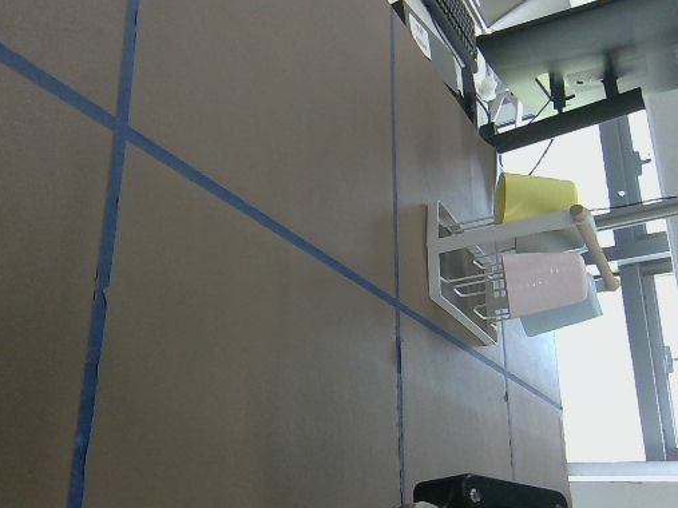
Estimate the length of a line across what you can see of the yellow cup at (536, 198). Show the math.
Actual size ≈ 4.7 cm
Edge pixels: (536, 177), (536, 215)
Apparent size = 215 - 177 = 38 px
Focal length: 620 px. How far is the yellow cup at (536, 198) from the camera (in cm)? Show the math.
Depth = focal length * actual size / apparent size = 620 * 4.7 / 38 = 76.7 cm
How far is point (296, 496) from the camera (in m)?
0.467
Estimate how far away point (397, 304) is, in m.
0.672
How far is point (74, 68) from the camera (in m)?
0.350
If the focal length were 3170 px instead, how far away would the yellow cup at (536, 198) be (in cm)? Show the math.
Depth = focal length * actual size / apparent size = 3170 * 4.7 / 38 = 392.1 cm
